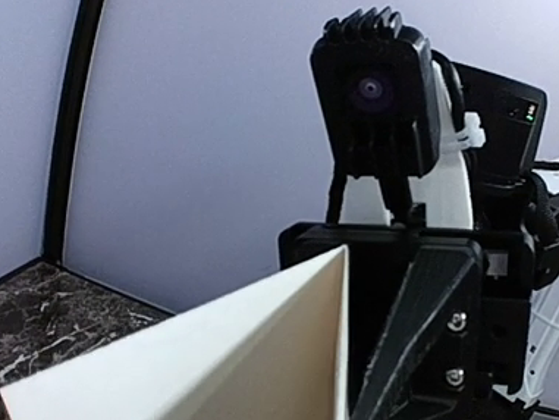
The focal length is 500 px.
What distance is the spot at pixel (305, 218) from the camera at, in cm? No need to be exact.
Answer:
Approx. 77 centimeters
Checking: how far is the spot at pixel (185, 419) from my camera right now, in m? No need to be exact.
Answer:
Approx. 0.11 meters
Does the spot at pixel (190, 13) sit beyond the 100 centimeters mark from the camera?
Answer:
No
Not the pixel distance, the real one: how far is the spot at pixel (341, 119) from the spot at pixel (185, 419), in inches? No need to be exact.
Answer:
Approx. 4 inches
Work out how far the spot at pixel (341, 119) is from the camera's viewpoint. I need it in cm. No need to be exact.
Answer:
Approx. 17 centimeters
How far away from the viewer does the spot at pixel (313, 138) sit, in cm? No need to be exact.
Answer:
Approx. 73 centimeters
